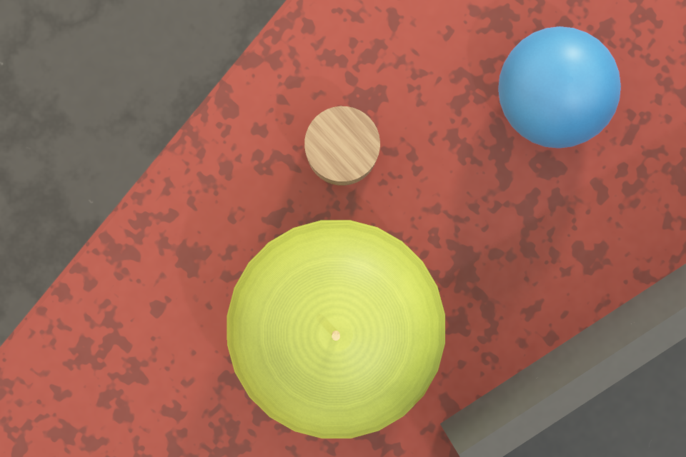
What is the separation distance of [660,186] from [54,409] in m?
0.239

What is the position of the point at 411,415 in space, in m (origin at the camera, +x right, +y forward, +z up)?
(0.025, 0.482, -0.069)

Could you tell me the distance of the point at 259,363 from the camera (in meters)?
0.422

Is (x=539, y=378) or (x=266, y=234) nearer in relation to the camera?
(x=539, y=378)

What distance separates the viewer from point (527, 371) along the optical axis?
1.551ft

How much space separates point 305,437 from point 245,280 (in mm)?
79

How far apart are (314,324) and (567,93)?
117 mm

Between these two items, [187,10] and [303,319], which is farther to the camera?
[187,10]

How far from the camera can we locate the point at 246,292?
1.408 ft

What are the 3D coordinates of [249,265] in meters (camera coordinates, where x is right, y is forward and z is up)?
(-0.031, 0.439, -0.013)

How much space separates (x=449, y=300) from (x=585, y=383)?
0.086 m

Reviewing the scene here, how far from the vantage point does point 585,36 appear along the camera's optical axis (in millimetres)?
452

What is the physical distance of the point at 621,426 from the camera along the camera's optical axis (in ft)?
1.572

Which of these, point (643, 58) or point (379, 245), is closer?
point (379, 245)

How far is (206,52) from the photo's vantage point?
1190 mm

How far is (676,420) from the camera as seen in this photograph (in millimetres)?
479

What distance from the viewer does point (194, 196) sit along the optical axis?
1.585ft
